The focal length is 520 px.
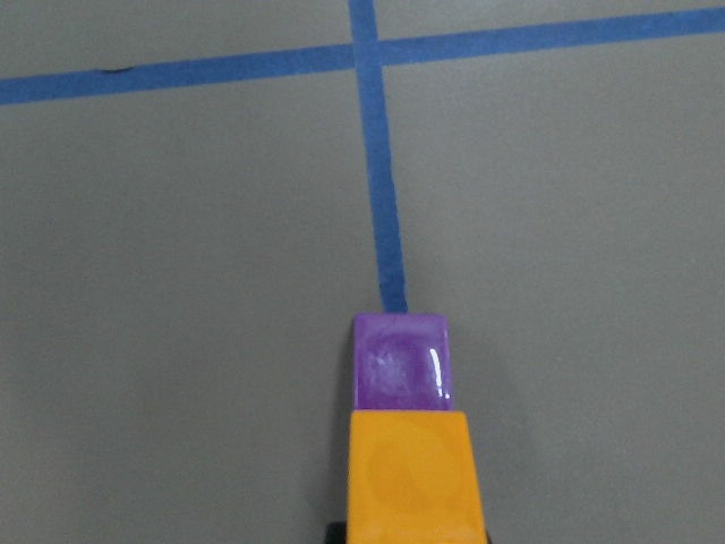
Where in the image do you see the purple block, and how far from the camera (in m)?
(401,359), 0.174 m

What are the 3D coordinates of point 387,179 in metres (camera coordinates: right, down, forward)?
(0.009, -0.035, 0.200)

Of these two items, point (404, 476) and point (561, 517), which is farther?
point (561, 517)

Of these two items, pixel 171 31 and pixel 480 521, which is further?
pixel 171 31

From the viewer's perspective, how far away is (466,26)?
0.669 ft

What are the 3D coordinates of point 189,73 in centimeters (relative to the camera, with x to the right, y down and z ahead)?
(-6.7, -7.6, 20.1)

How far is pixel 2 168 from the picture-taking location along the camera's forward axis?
19.8cm

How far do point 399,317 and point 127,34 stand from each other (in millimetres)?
150

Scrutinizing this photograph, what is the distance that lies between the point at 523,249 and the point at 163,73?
153 mm

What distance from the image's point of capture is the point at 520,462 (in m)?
0.194

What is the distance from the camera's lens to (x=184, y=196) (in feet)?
0.650

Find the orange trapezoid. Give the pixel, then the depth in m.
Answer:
[416,475], 0.137 m

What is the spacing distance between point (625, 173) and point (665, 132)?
0.076 ft

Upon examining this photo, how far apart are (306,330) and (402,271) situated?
42 mm

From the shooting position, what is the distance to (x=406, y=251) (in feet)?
0.651

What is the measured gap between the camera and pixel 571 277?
0.653 ft

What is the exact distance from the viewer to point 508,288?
0.651 feet

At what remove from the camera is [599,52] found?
0.204 metres
